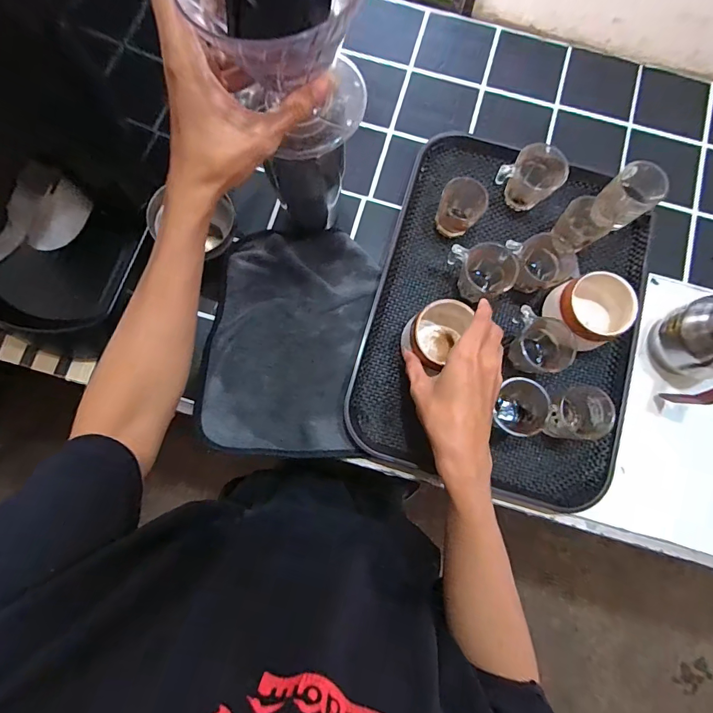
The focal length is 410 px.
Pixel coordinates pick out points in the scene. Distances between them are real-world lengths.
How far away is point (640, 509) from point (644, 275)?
513mm

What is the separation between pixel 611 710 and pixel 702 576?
1.620 feet

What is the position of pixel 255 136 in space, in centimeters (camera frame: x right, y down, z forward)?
(-7.0, -15.1, 28.2)

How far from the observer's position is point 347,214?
50.8cm

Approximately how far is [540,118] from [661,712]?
5.443 feet

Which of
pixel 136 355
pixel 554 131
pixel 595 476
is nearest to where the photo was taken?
pixel 136 355

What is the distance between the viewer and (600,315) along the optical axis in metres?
0.469

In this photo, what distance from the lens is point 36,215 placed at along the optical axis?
1.169 ft

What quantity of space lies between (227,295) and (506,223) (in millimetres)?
348

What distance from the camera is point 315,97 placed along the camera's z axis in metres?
0.282

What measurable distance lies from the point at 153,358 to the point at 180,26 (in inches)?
9.14

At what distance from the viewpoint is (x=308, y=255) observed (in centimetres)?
48.8

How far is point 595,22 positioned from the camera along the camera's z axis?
60.70 inches

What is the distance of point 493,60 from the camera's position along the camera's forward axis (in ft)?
1.795

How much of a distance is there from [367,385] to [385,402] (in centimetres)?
2.8

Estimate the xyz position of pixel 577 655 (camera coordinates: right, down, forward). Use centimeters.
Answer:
(71.0, 96.0, 131.6)

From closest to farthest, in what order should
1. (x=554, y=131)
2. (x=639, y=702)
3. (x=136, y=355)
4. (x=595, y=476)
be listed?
(x=136, y=355)
(x=595, y=476)
(x=554, y=131)
(x=639, y=702)

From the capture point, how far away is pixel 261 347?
47.1 cm

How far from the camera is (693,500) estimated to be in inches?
26.96

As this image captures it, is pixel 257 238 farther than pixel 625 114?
No

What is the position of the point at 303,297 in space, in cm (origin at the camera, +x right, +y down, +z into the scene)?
(-6.1, -6.9, 47.8)

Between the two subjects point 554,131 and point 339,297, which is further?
point 554,131

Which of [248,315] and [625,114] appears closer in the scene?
[248,315]
